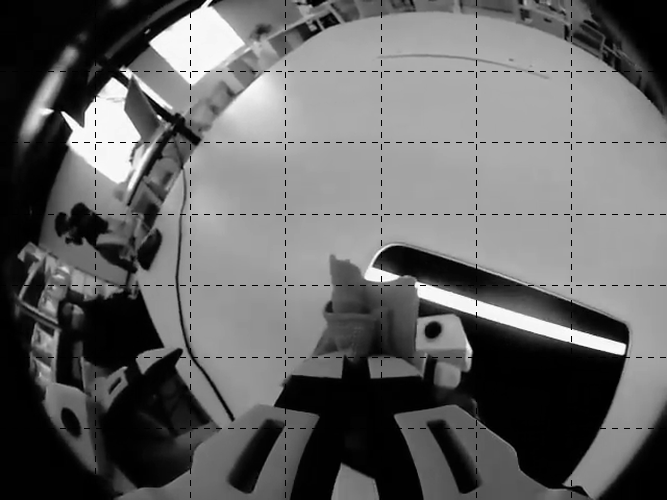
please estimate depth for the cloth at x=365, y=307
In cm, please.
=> 11.0 centimetres
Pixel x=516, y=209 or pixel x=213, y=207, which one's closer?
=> Pixel x=516, y=209
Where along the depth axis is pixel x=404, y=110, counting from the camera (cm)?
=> 19.7 centimetres
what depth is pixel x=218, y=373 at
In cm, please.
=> 17.6 centimetres
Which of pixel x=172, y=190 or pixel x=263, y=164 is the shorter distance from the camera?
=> Pixel x=263, y=164
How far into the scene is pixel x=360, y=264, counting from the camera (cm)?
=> 15.8 centimetres
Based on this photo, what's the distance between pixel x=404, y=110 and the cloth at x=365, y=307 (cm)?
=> 21.2 centimetres
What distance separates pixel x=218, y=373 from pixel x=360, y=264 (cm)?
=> 18.5 centimetres
